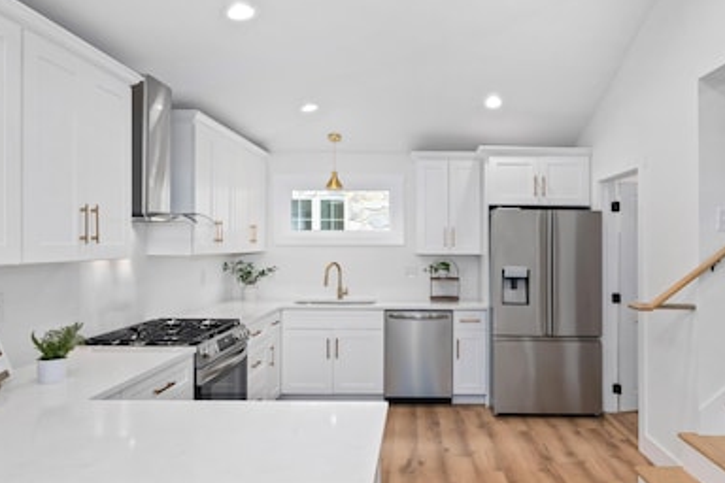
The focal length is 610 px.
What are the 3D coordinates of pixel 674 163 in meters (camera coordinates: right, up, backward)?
(1.81, 0.45, -3.51)

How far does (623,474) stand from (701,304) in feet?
3.86

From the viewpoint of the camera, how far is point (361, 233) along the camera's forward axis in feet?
19.5

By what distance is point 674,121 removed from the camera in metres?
3.52

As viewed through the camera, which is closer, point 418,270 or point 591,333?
point 591,333

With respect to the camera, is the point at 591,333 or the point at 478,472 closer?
the point at 478,472

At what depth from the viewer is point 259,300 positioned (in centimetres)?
567

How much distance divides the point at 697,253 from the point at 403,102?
8.49 ft

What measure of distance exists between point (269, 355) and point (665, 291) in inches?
114

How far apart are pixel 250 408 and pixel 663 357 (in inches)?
108

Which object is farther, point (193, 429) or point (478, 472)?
point (478, 472)

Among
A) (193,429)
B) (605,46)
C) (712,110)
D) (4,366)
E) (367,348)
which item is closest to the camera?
(193,429)

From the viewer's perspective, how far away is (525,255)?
16.1 ft

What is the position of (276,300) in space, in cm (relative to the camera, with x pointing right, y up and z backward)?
(-81, -56, -571)

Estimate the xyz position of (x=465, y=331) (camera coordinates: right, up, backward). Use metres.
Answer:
(0.89, -0.78, -5.23)

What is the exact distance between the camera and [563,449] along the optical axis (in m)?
4.08

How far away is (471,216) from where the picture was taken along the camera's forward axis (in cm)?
554

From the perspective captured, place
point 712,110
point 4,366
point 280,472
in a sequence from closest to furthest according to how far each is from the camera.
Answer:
point 280,472
point 4,366
point 712,110

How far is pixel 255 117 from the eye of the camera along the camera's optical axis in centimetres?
503

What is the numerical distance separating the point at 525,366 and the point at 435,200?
1.66 metres

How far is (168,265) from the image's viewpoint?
4.26m

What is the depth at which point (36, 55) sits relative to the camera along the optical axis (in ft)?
7.60

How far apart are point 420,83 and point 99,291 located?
2754 mm
